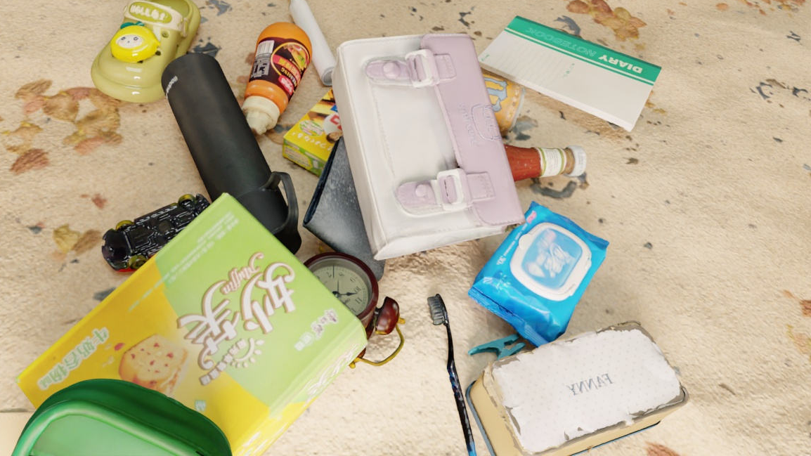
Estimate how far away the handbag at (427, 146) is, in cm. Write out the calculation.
Opposite edges: (400, 36), (449, 245)
Physical size parallel to the image plane ≈ 20.3 cm
Size in pixels = √((449 − 400)² + (245 − 36)²) = 215 px
Focal length ≈ 640 px
Depth = focal length × physical size / size in pixels = 640 × 20.3 / 215 = 60.4 cm
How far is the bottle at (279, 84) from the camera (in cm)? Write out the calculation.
Opposite edges: (288, 22), (260, 135)
Physical size parallel to the image plane ≈ 13.1 cm
Size in pixels = √((288 − 260)² + (135 − 22)²) = 116 px
Depth = focal length × physical size / size in pixels = 640 × 13.1 / 116 = 72.3 cm
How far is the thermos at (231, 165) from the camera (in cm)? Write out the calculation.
Opposite edges: (172, 61), (294, 253)
Physical size parallel to the image plane ≈ 22.7 cm
Size in pixels = √((294 − 172)² + (253 − 61)²) = 227 px
Depth = focal length × physical size / size in pixels = 640 × 22.7 / 227 = 64.0 cm
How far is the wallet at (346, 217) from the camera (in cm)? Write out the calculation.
Opposite edges: (335, 143), (380, 279)
Physical size parallel to the image plane ≈ 14.2 cm
Size in pixels = √((380 − 335)² + (279 − 143)²) = 143 px
Depth = focal length × physical size / size in pixels = 640 × 14.2 / 143 = 63.6 cm
